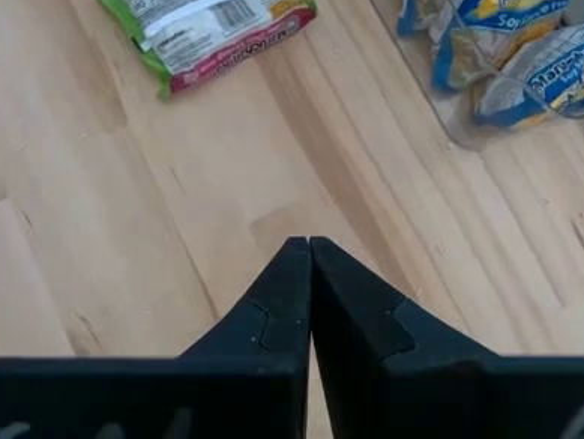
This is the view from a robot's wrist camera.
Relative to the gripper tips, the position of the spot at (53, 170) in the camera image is higher.
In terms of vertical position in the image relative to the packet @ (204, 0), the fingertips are further down.
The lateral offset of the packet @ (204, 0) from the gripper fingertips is 5.6 centimeters left.
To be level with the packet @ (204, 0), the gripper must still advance 27.9 centimeters.
